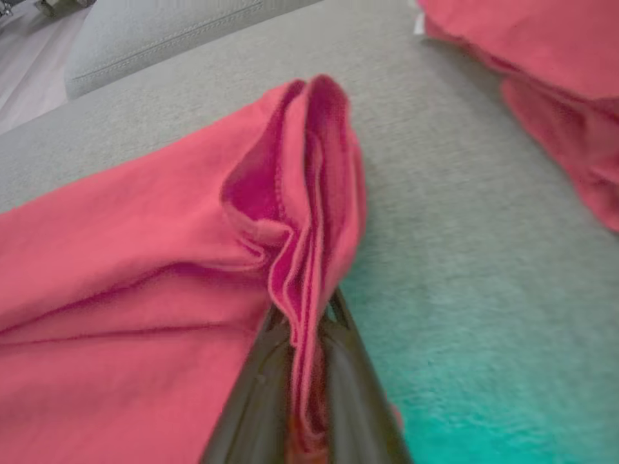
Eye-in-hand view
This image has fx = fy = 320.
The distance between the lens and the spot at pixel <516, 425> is 2.9 inches.
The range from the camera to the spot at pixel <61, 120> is 9.2 inches.
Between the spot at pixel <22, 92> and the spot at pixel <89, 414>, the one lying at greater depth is the spot at pixel <22, 92>.
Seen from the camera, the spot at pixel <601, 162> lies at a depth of 3.7 inches.
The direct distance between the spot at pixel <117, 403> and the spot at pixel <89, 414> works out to 0.4 inches.
